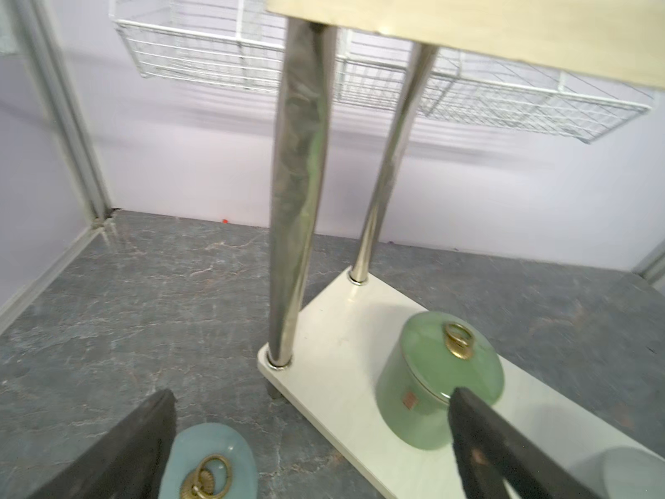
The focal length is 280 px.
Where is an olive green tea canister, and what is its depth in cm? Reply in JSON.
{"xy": [439, 379], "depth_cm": 20.3}
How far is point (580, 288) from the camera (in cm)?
54.6
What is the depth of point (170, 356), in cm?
34.6
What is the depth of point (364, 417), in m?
0.26
